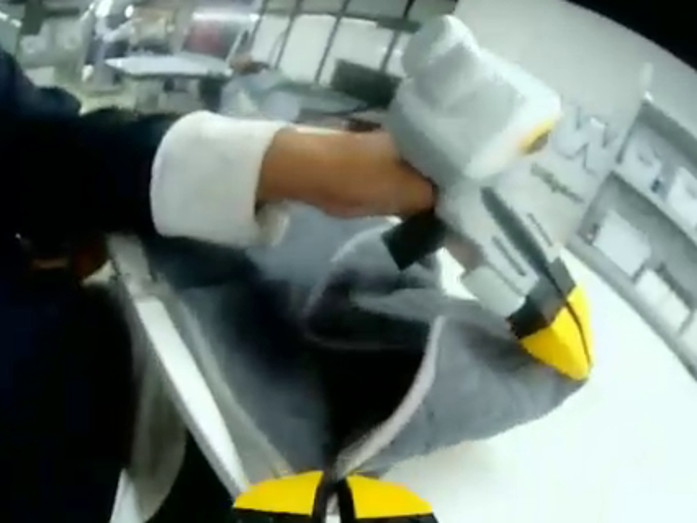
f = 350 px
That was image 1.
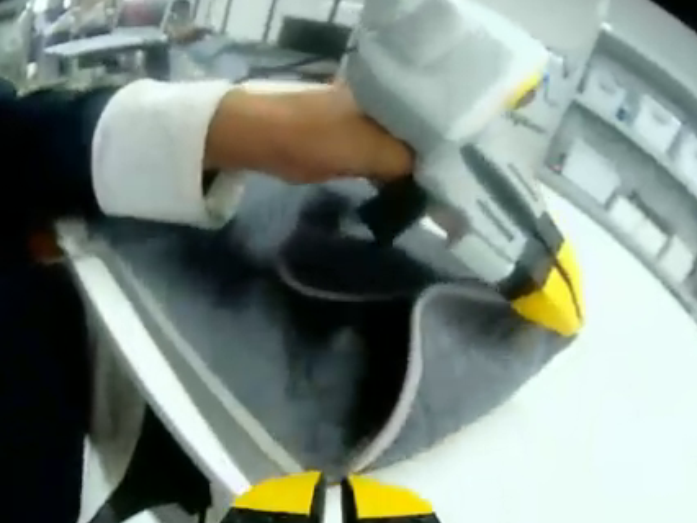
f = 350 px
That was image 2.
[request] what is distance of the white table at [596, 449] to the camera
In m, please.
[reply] About 0.187 metres
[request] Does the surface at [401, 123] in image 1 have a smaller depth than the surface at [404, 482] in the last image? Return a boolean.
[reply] False
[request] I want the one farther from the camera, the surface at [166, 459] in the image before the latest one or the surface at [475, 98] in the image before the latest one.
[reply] The surface at [166, 459] in the image before the latest one
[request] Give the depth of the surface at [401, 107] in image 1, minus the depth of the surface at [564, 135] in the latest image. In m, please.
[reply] -1.887 metres
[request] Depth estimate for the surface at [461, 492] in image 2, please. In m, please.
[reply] About 0.141 metres
